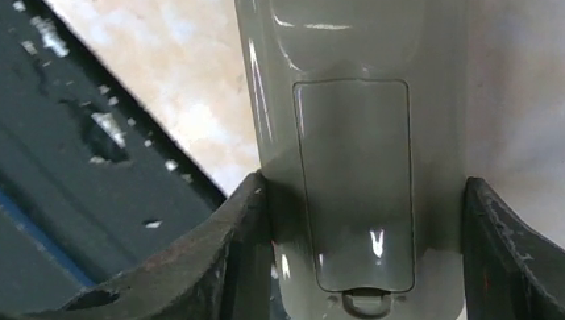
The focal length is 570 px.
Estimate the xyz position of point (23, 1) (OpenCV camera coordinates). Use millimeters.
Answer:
(-75, -47, 180)

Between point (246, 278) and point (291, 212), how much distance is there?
3.5 centimetres

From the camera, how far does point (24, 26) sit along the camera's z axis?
183 mm

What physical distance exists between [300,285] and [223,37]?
7.0cm

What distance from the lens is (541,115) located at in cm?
13.5

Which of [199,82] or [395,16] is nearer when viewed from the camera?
[395,16]

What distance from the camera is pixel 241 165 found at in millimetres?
178

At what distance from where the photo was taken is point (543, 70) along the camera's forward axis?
130 mm

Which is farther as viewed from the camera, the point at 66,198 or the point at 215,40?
the point at 66,198

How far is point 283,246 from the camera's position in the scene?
0.130 meters

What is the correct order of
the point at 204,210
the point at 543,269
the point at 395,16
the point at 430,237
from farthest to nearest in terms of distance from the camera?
the point at 204,210, the point at 430,237, the point at 395,16, the point at 543,269

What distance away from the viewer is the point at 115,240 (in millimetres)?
208

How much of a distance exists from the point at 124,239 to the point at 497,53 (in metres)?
0.138

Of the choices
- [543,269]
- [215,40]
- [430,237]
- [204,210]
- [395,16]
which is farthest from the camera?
[204,210]

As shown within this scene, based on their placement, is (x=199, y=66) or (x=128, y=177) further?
(x=128, y=177)

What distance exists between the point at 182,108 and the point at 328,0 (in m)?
0.079

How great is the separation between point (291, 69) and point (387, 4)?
0.077ft

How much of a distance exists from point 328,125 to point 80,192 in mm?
113

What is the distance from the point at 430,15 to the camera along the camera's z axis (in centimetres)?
10.8

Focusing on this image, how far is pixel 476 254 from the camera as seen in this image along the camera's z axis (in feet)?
0.374

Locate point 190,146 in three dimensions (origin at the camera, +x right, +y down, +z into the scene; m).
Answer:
(-0.027, -0.004, 0.182)

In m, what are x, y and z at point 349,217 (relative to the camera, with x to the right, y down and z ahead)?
(0.015, 0.013, 0.130)

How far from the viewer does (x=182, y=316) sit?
0.238 feet
